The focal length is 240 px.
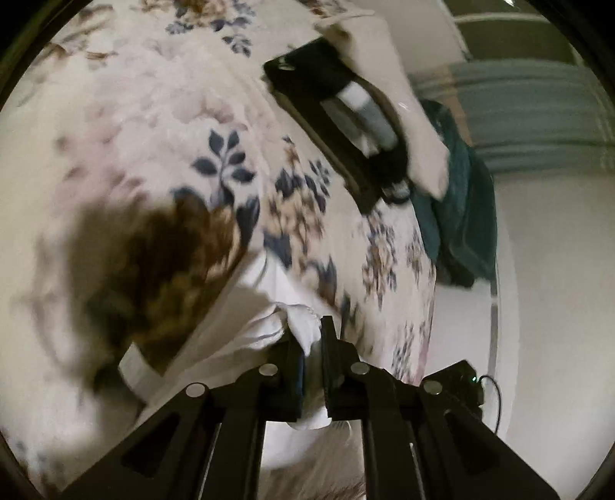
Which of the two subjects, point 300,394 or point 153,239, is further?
point 153,239

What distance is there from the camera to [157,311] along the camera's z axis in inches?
5.22

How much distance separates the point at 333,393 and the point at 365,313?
320mm

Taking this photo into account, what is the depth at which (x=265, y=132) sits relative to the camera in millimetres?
226

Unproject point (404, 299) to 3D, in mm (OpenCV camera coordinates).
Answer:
(251, 100, 569)

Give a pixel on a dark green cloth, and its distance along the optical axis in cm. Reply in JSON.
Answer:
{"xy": [461, 215], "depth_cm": 72.9}

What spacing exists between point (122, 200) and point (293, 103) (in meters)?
0.237

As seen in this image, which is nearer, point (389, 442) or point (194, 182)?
point (389, 442)

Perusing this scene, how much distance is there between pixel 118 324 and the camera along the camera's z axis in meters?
0.109

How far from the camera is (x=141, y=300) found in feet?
0.408

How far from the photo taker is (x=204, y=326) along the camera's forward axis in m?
0.154

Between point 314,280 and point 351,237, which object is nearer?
point 314,280

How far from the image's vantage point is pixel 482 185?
825 mm

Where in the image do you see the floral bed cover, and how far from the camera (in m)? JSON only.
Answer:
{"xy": [307, 200], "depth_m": 0.277}

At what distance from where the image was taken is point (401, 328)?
543mm

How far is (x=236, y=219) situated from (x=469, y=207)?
90.3 cm

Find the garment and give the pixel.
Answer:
(265, 327)

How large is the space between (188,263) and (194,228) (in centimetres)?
2.7

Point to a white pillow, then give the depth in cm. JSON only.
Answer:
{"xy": [407, 107], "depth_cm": 22.6}

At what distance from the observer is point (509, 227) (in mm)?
1002

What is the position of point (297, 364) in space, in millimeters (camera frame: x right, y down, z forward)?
(-4, 39, 82)
